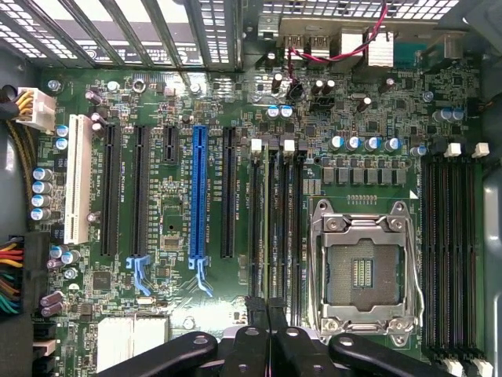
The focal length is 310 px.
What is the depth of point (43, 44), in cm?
19.2
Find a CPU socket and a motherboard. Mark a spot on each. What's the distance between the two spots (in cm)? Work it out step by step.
CPU socket: pixel (365, 292), depth ≈ 22.0 cm
Motherboard: pixel (263, 184), depth ≈ 22.2 cm
Offset across the image ≈ 10.6 cm
Depth offset = 22.2 − 22.0 = 0.2 cm
Straight-line distance = √(offset across the image² + depth offset²) = √(10.6² + 0.2²) = 10.6 cm
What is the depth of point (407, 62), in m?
0.23
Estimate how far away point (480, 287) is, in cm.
22.5
